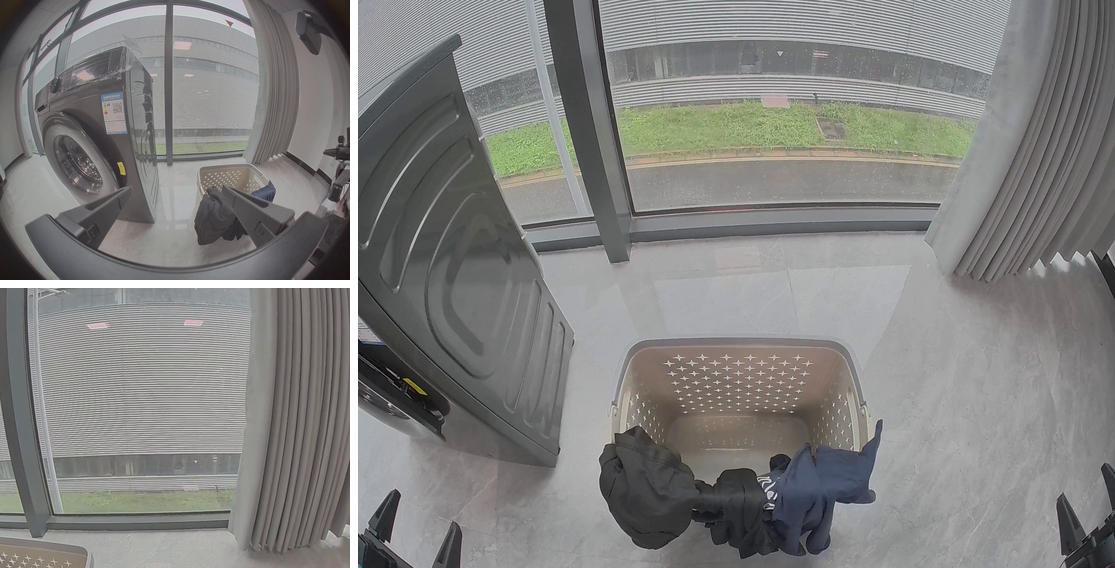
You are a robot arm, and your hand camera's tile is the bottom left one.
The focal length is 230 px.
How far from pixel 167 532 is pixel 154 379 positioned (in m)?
0.737

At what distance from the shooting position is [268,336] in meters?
0.768

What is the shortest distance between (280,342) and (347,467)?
0.628 meters

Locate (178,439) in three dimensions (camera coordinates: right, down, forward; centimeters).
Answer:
(1.9, 5.5, 110.3)

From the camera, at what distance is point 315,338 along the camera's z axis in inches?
29.79

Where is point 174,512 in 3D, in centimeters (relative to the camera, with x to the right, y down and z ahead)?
(-0.2, 44.6, 116.8)

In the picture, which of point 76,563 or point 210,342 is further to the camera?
point 210,342

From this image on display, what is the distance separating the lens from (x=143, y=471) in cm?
112.0

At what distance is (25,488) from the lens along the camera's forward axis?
927mm

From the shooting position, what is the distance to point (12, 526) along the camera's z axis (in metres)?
1.027

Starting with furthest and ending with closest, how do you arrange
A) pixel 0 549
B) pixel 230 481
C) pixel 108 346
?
pixel 230 481
pixel 108 346
pixel 0 549

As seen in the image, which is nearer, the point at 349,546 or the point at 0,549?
the point at 0,549

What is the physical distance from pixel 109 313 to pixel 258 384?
69.4cm

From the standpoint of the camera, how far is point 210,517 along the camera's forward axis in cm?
112.9

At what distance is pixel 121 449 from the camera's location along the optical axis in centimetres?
109.6

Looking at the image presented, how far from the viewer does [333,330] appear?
775 mm

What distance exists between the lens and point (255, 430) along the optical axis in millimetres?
849

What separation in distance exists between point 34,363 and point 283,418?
1.099 m

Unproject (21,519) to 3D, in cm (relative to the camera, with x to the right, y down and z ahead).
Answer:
(-86.1, 47.3, 105.9)

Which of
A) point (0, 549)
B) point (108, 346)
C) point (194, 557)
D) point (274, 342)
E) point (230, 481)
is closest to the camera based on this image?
point (0, 549)

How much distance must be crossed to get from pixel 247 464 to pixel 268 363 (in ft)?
1.265

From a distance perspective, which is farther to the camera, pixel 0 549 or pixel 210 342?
pixel 210 342

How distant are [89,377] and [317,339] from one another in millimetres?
934
